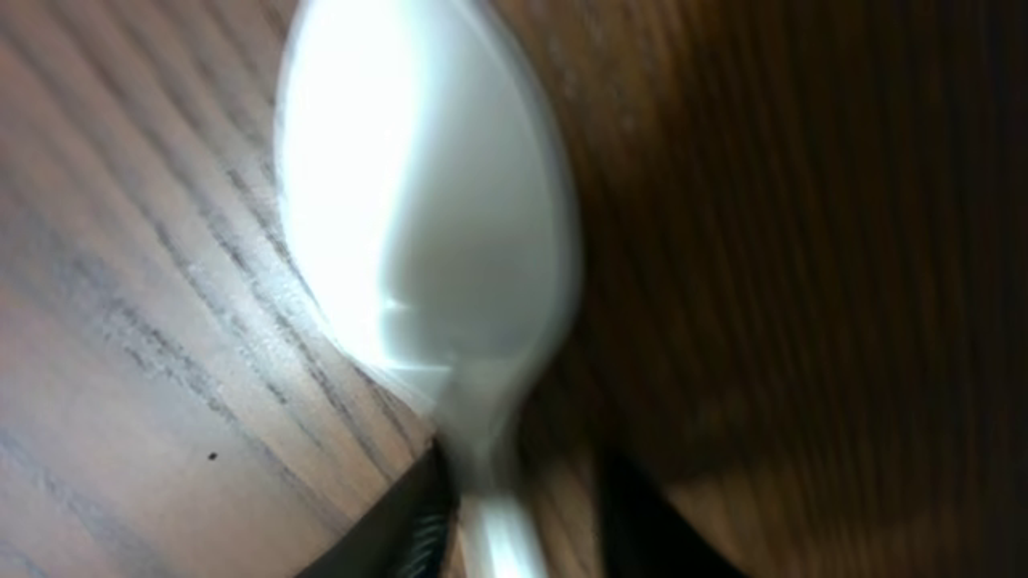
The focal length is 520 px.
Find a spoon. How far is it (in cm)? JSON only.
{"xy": [429, 225], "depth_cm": 7.3}
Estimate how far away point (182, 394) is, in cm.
9.0
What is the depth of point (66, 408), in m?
0.09
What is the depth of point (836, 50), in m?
0.07
